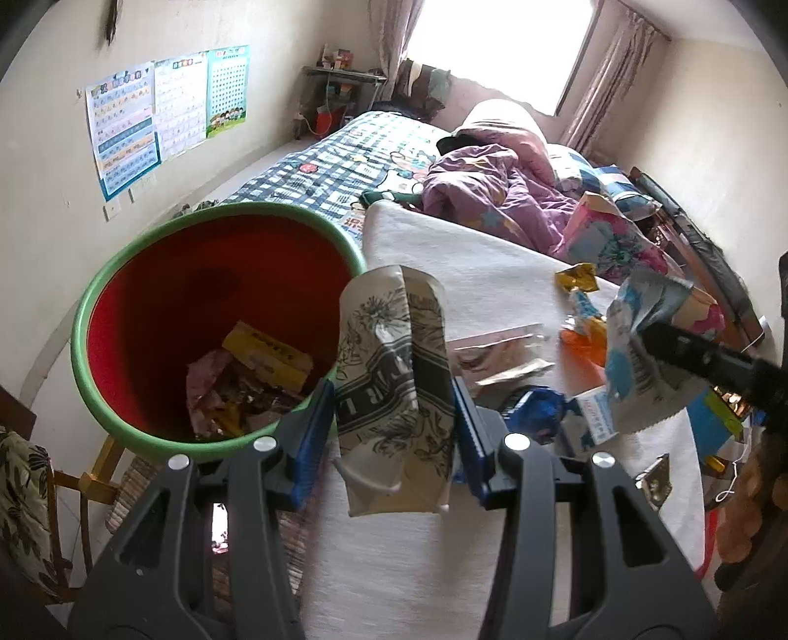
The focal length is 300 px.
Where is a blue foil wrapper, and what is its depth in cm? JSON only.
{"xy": [537, 409], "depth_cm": 20.8}
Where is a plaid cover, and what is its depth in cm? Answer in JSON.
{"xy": [345, 163], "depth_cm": 118.9}
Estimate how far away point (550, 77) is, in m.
1.804
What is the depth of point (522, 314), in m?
0.324
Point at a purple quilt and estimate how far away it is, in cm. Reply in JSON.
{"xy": [493, 187], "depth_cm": 100.9}
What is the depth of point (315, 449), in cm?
8.3
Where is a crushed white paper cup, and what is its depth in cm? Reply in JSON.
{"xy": [394, 384], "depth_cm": 9.4}
